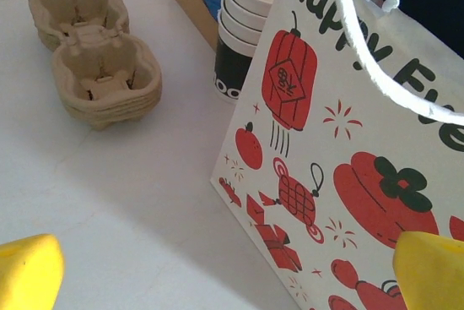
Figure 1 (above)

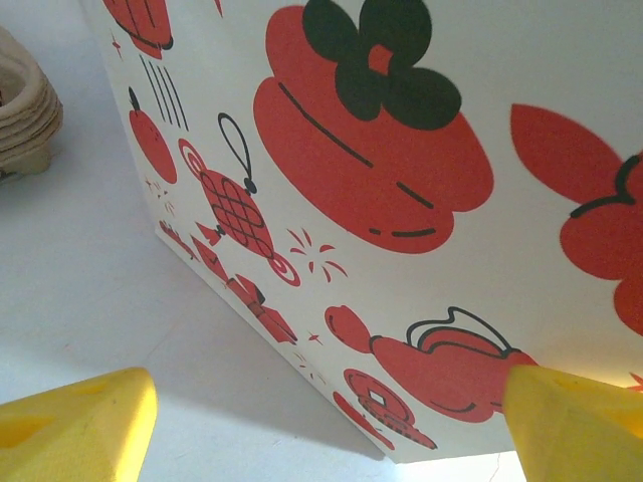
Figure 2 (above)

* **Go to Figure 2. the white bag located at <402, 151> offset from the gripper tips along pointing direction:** 15 mm
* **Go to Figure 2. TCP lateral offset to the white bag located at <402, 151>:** 15 mm right
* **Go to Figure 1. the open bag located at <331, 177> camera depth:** 196 mm
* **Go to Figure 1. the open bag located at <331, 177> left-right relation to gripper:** right
